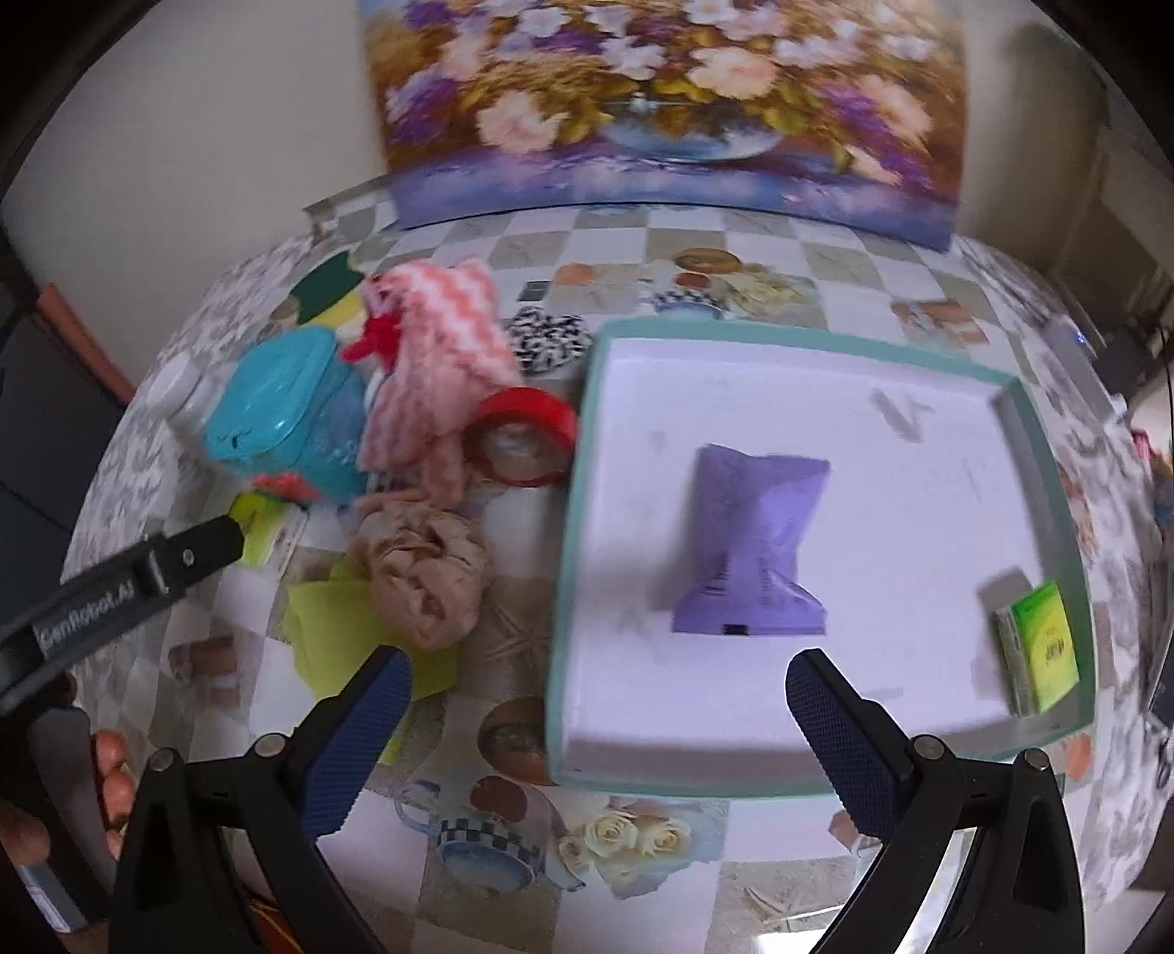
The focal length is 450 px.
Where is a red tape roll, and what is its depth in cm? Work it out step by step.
Location: (519, 439)
Endpoints: (466, 427), (573, 445)
Apparent size = √((573 − 466)² + (445 − 427)²) = 109 px
Real size ≈ 5.0 cm
Depth = focal length × real size ÷ apparent size = 450 × 5.0 ÷ 109 = 20.6 cm
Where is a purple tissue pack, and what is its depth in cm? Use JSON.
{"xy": [752, 505], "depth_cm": 17.8}
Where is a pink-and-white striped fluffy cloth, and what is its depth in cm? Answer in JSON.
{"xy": [454, 349], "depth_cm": 20.2}
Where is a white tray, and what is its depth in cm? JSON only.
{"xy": [943, 505], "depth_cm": 19.7}
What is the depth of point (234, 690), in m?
0.20
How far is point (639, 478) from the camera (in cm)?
22.5
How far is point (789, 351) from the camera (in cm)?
23.6
